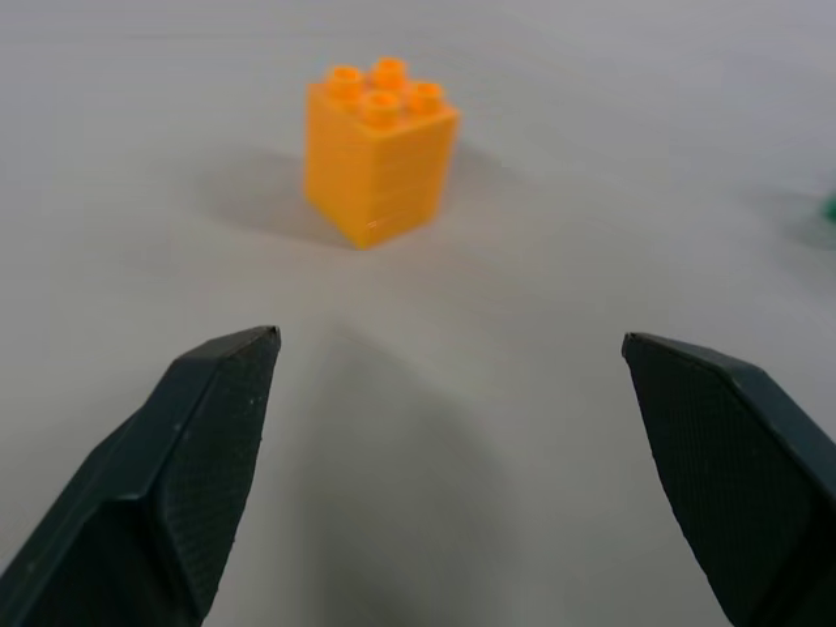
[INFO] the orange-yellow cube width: 4.5 cm.
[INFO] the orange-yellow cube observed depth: 14.1 cm.
